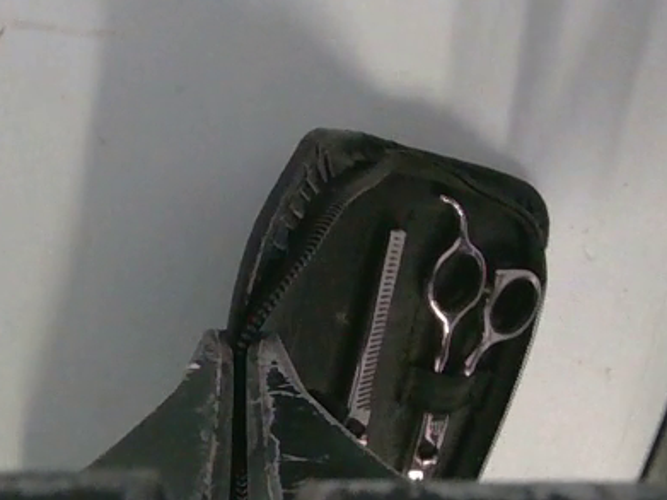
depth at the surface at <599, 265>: 12.6 in.
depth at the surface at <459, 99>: 9.6 in.
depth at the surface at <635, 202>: 12.6 in.
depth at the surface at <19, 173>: 6.7 in.
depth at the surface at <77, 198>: 7.1 in.
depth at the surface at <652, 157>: 12.5 in.
